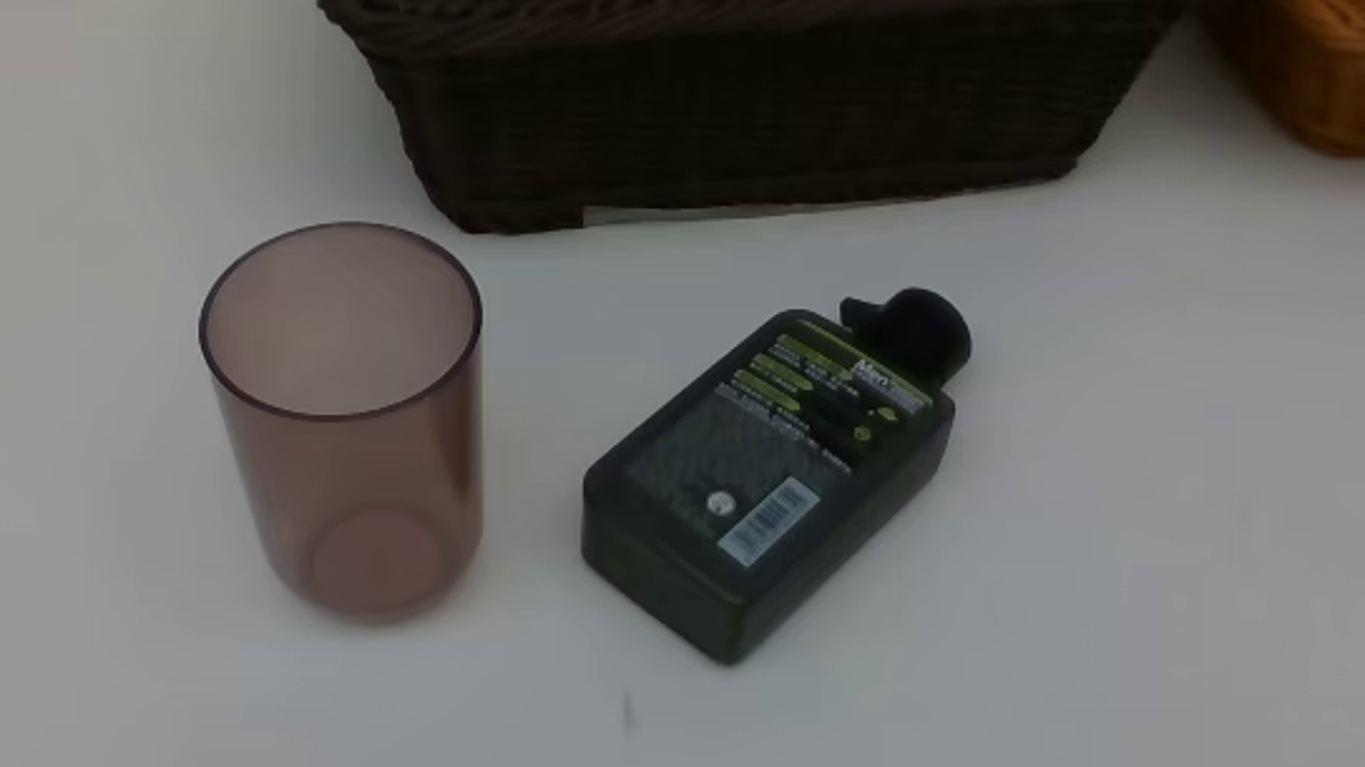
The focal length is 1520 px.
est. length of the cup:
10.8 centimeters
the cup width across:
6.5 centimeters
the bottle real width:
6.8 centimeters
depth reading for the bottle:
43.2 centimeters
